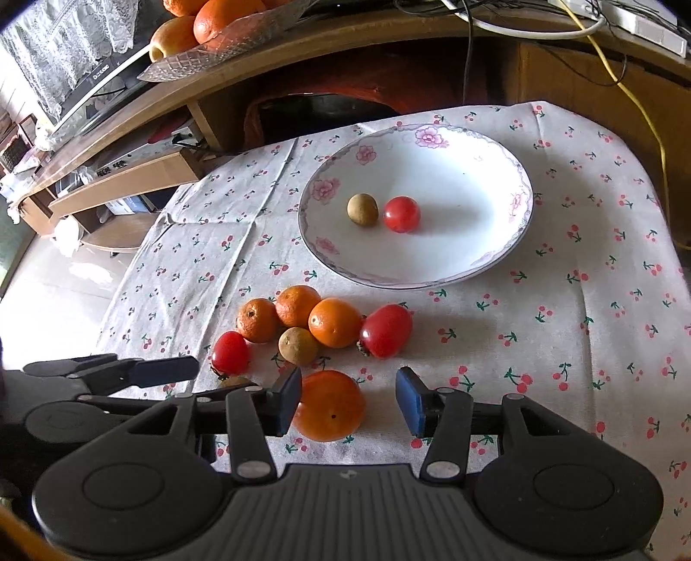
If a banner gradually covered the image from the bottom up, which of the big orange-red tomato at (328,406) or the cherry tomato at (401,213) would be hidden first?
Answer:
the big orange-red tomato
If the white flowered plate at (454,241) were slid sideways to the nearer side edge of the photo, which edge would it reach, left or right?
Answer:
right
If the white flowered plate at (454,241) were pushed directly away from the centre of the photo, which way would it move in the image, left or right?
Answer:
right
